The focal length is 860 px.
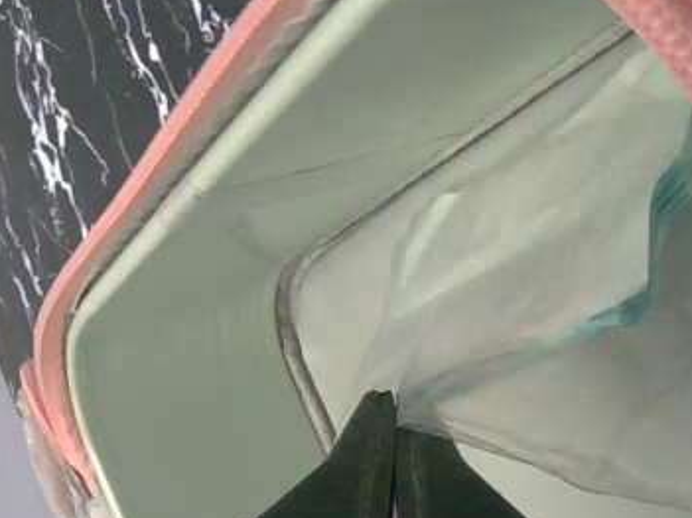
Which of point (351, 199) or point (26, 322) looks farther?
point (26, 322)

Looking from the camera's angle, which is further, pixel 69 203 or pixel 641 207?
pixel 69 203

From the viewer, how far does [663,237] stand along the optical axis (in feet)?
0.504

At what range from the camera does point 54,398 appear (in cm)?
23.8

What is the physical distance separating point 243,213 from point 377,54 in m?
0.070

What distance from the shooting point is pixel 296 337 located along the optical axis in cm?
27.7

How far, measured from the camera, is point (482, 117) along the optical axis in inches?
6.94

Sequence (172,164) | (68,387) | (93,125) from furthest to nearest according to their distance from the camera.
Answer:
(93,125)
(68,387)
(172,164)

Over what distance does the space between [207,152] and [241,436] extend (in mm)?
143

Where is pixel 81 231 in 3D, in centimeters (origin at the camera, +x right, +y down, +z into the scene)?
(-12.9, -1.3, 43.3)

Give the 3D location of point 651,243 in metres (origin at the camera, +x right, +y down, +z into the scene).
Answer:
(0.056, -0.003, 0.152)

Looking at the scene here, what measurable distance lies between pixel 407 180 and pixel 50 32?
0.821ft

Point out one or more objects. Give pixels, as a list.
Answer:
- clear packet [596,331]

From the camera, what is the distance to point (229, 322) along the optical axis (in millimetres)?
263

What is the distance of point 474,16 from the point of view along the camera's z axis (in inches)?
4.68

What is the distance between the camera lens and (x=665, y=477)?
17.1cm

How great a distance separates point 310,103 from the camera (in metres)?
0.128
